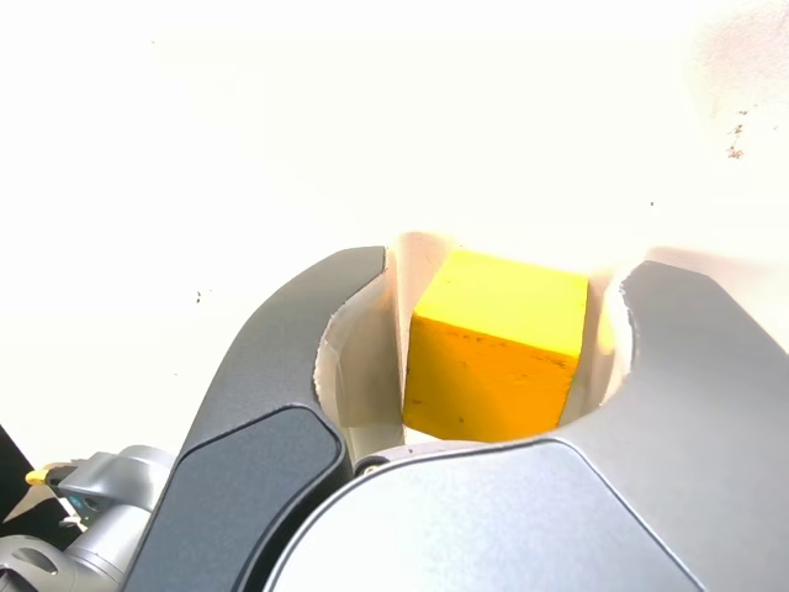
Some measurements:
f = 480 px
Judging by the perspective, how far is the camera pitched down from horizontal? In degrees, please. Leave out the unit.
53

